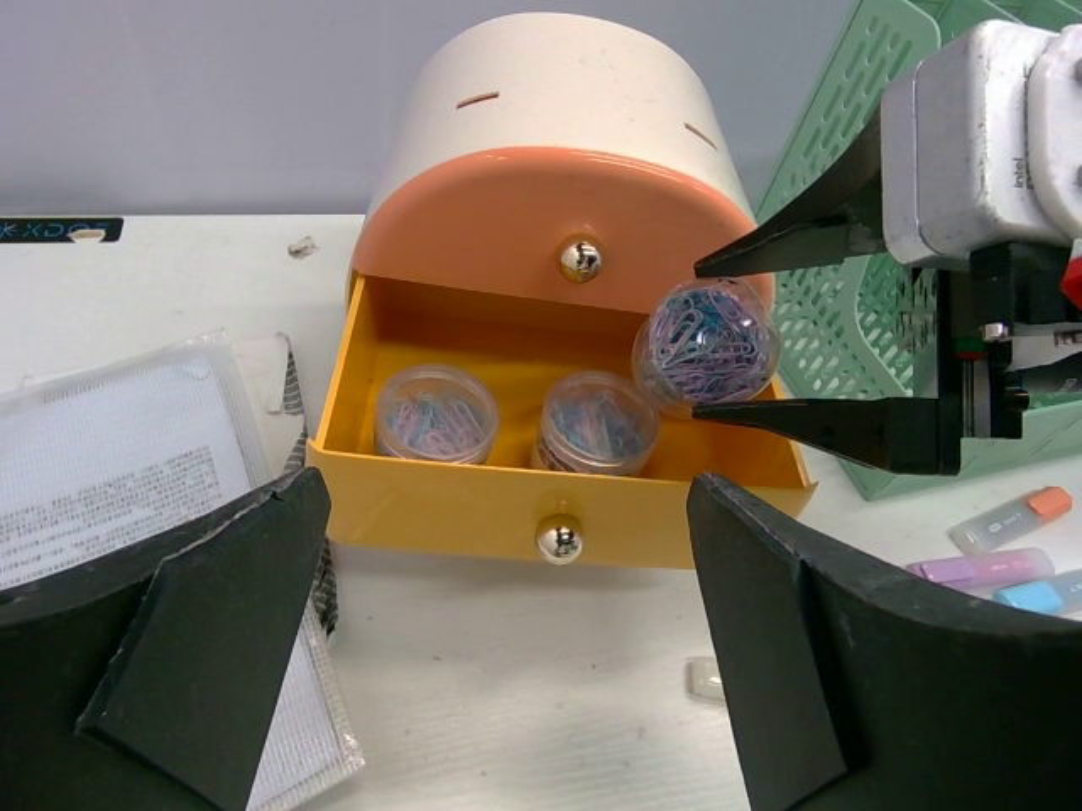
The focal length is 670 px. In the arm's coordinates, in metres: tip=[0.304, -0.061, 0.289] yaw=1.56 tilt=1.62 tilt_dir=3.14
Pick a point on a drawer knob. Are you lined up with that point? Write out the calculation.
Drawer knob: at (558, 533)
Going straight down, the gripper lands at: (438, 782)
Gap right in the picture ≈ 0.038 m
Gap up in the picture ≈ 0.070 m
Picture right, in the arm's axes = (cos(yaw), sin(yaw)) = (cos(1.56), sin(1.56)) = (0.011, 1.000)
Picture up, in the arm's axes = (-sin(yaw), cos(yaw)) = (-1.000, 0.011)
Move = gap right * picture right + gap up * picture up = 0.038 * (0.011, 1.000) + 0.070 * (-1.000, 0.011) = (-0.070, 0.039) m
New position = tip + move = (0.304, -0.061) + (-0.070, 0.039) = (0.234, -0.022) m
Distance to move = sqrt((-0.070)^2 + 0.039^2) = 0.080 m
Lined up (within 0.02 m)? 0.080 >= 0.02, so no
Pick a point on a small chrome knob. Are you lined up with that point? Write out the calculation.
Small chrome knob: at (580, 261)
Going straight down, the gripper lands at: (438, 782)
Gap right in the picture ≈ 0.036 m
Gap up in the picture ≈ 0.169 m
Picture right, in the arm's axes = (cos(yaw), sin(yaw)) = (cos(1.56), sin(1.56)) = (0.011, 1.000)
Picture up, in the arm's axes = (-sin(yaw), cos(yaw)) = (-1.000, 0.011)
Move = gap right * picture right + gap up * picture up = 0.036 * (0.011, 1.000) + 0.169 * (-1.000, 0.011) = (-0.169, 0.038) m
New position = tip + move = (0.304, -0.061) + (-0.169, 0.038) = (0.135, -0.023) m
Distance to move = sqrt((-0.169)^2 + 0.038^2) = 0.173 m
Lined up (within 0.02 m)? 0.173 >= 0.02, so no
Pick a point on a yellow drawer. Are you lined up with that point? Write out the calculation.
Yellow drawer: at (519, 345)
Going straight down, the gripper lands at: (438, 782)
Gap right in the picture ≈ 0.023 m
Gap up in the picture ≈ 0.226 m
Picture right, in the arm's axes = (cos(yaw), sin(yaw)) = (cos(1.56), sin(1.56)) = (0.011, 1.000)
Picture up, in the arm's axes = (-sin(yaw), cos(yaw)) = (-1.000, 0.011)
Move = gap right * picture right + gap up * picture up = 0.023 * (0.011, 1.000) + 0.226 * (-1.000, 0.011) = (-0.226, 0.025) m
New position = tip + move = (0.304, -0.061) + (-0.226, 0.025) = (0.078, -0.036) m
Distance to move = sqrt((-0.226)^2 + 0.025^2) = 0.227 m
Lined up (within 0.02 m)? 0.227 >= 0.02, so no
